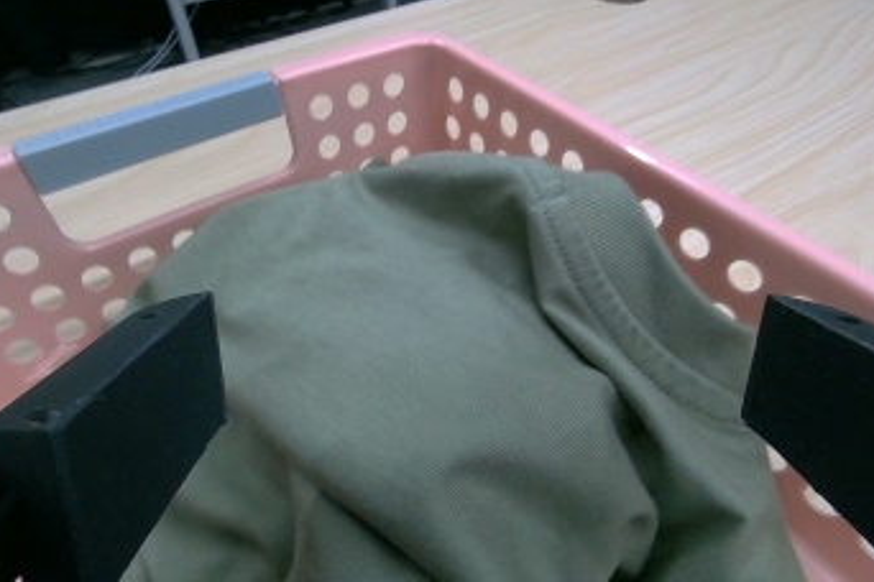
**How long is it, the grey handle strip at 149,128, in centimeters? Roughly is fine. Format: JSON**
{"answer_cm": 8}

**depth check: the garment at 456,363 vs the grey handle strip at 149,128, which is farther
Format: JSON**
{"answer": "grey handle strip"}

**Before the grasp: does the grey handle strip at 149,128 fit within a 3.6cm grip aperture? Format: JSON**
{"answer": true}

